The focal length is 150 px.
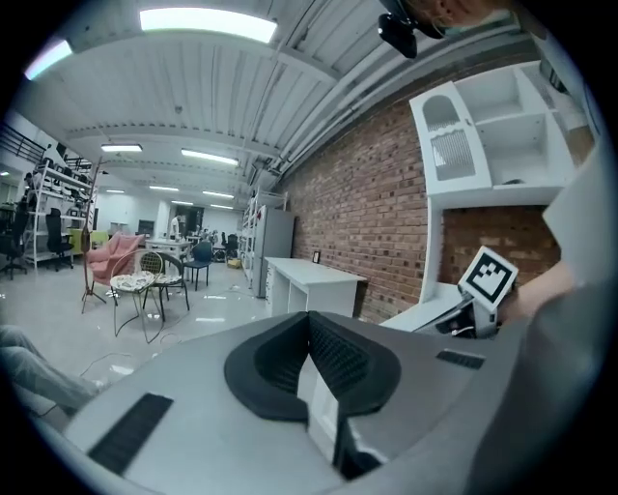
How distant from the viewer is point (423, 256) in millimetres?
823

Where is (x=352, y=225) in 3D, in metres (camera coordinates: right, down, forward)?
(0.434, -0.190, 1.416)

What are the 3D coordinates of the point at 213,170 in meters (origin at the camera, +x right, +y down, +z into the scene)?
(-2.711, -2.103, 3.438)

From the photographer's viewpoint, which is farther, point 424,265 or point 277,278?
point 277,278

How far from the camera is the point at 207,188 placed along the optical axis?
3.99 m

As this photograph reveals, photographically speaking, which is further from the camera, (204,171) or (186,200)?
(186,200)

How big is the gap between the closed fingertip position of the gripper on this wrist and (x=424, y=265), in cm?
102.8

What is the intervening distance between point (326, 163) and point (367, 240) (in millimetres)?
1314

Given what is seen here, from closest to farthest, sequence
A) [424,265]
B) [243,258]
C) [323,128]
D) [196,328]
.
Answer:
[424,265] < [196,328] < [323,128] < [243,258]

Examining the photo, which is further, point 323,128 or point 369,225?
point 323,128

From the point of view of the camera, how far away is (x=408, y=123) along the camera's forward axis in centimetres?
86.8

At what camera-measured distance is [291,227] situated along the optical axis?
2496 mm

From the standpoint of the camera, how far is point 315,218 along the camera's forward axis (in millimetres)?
2043

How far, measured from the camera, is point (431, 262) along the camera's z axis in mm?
579

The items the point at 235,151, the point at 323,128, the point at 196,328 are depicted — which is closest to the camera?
the point at 196,328

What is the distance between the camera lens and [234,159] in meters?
2.45

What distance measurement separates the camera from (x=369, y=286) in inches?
46.33

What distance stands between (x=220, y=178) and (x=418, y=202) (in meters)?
4.58

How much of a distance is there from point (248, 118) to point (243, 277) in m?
3.16

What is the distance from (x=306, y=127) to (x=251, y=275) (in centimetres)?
270.8

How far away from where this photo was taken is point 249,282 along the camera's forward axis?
2.73 metres

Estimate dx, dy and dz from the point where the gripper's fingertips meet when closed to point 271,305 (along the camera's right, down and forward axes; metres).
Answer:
(-0.459, 0.670, 1.531)

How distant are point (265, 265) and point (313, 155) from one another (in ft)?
6.65

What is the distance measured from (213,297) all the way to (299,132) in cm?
272.5

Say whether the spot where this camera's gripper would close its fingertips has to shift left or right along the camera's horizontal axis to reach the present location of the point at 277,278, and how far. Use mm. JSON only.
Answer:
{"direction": "left", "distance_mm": 384}

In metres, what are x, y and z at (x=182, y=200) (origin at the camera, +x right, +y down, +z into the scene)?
(-4.127, -1.441, 3.767)

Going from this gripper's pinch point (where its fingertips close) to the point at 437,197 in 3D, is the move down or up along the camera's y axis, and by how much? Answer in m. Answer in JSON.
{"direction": "up", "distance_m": 0.281}
